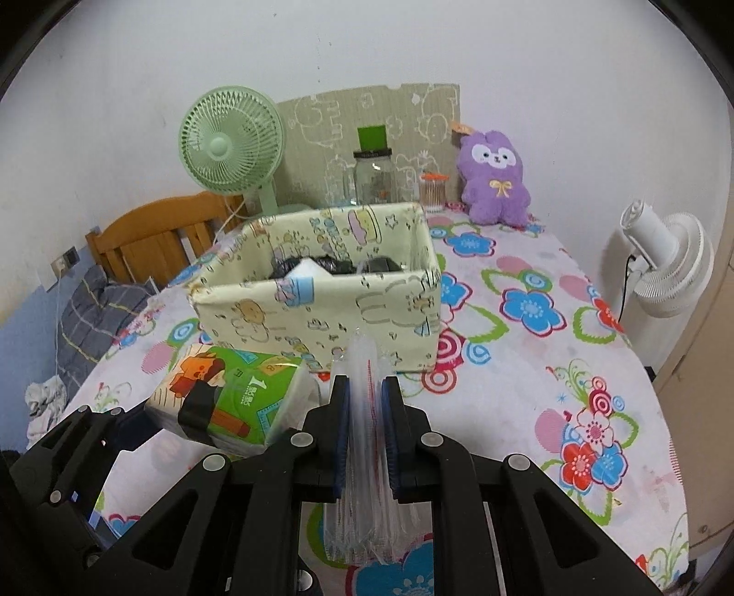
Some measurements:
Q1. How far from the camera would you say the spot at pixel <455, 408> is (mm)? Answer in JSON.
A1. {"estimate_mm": 201}

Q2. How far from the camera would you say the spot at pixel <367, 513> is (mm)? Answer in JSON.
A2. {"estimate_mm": 93}

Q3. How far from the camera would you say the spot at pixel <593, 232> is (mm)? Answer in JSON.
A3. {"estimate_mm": 543}

